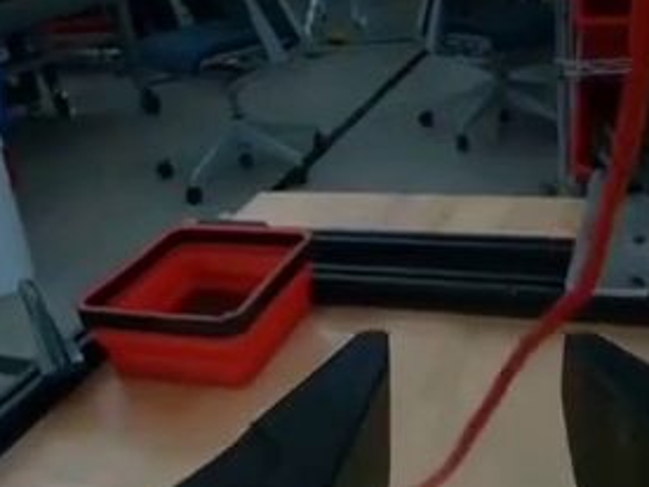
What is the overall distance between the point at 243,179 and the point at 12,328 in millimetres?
1019

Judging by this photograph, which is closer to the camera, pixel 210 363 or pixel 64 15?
pixel 210 363

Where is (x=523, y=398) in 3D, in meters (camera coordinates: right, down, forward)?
(0.106, 0.082, 0.395)

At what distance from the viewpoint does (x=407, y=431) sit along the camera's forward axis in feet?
1.276

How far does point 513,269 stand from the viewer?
49.8cm

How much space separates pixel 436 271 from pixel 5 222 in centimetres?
214.2

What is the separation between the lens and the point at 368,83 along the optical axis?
12.509 feet

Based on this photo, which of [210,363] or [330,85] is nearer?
[210,363]

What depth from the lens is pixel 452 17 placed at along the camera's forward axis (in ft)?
9.197

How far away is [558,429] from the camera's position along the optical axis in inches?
14.55

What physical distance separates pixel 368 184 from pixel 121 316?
2.320m

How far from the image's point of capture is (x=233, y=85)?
293.3 centimetres

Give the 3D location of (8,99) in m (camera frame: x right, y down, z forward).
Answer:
(-1.548, -0.710, 3.942)

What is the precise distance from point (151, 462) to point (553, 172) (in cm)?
235.7

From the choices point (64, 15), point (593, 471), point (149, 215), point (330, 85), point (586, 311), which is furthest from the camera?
point (330, 85)

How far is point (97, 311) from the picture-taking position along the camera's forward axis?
17.86 inches

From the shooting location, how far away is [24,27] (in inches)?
133.47

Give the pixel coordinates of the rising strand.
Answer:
(483, 424)
